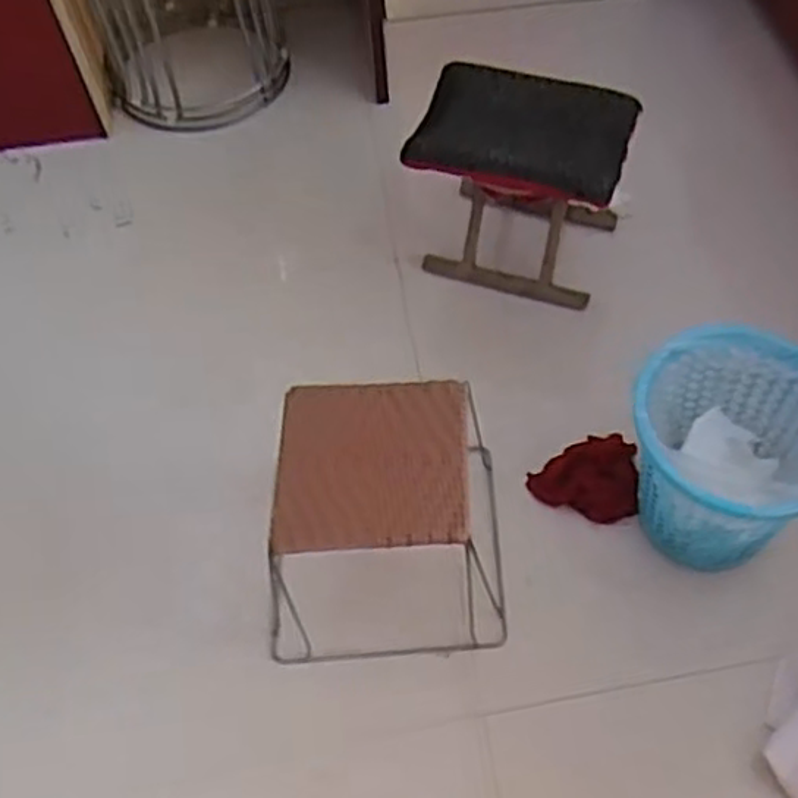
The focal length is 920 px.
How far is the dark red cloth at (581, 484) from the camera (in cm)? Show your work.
Opposite edges: (525, 479), (638, 479)
Actual span ≈ 16.4 cm
Apparent span = 638 - 525 = 113 px
Depth = focal length × actual span / apparent span = 920 × 16.4 / 113 = 133.5 cm
